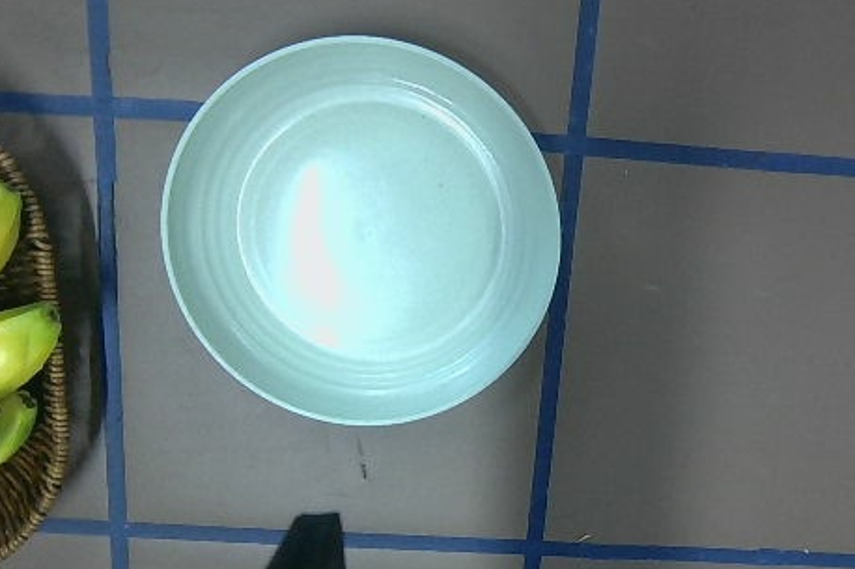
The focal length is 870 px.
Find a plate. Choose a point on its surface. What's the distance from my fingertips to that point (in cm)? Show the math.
Where the fingertips would meet: pixel (604, 528), depth ≈ 15.9 cm
Plate: pixel (363, 215), depth ≈ 45.6 cm
Forward = object depth - fingertip depth = 45.6 - 15.9 = 29.7 cm
Right of the fingertips ≈ -10.5 cm
Down from the fingertips ≈ -9.1 cm
Straight-line distance = √(forward² + right² + down²) = √(29.7² + (-10.5)² + (-9.1)²) = 32.8 cm
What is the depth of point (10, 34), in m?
0.427
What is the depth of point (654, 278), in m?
0.480
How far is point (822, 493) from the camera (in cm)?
52.4
